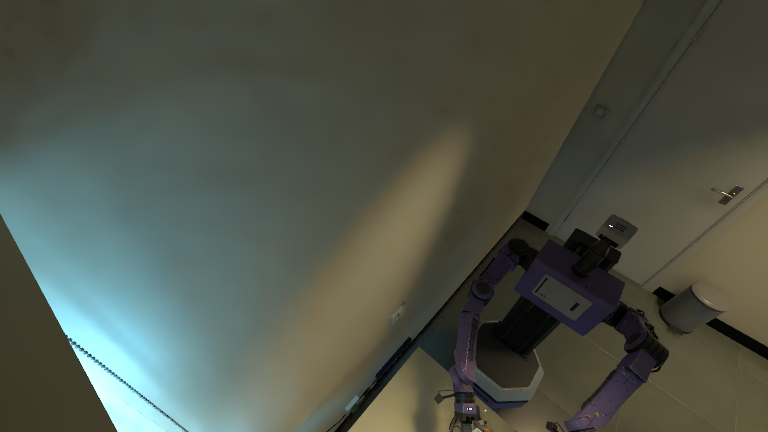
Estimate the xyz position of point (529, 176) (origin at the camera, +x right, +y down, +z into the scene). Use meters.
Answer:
(0.990, -0.269, 2.263)

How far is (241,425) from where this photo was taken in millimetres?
803

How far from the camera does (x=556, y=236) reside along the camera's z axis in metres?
3.163

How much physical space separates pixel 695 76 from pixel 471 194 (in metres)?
1.859

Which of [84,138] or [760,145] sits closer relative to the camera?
[84,138]

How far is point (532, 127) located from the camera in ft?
4.945

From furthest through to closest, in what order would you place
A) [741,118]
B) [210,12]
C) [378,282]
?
[741,118] → [378,282] → [210,12]

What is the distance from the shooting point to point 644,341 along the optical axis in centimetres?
102.6

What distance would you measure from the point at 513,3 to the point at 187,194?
0.737m

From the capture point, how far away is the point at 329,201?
57.7cm

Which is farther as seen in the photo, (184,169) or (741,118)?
(741,118)

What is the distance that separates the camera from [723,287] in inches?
96.80

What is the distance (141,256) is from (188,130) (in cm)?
14.9

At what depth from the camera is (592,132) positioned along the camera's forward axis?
2.529 meters

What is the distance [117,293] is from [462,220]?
1244mm

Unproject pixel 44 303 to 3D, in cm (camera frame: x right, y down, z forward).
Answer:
(-17.6, 4.5, 17.3)

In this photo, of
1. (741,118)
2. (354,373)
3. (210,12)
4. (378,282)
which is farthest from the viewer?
(741,118)

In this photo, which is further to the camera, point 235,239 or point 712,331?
point 712,331

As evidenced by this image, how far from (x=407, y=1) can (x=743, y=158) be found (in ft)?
8.874

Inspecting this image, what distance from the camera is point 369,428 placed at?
4.116 ft

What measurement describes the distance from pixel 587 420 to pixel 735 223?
7.393ft

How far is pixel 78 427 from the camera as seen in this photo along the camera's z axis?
0.370 feet

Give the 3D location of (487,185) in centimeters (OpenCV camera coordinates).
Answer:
(44.8, -13.2, 144.0)
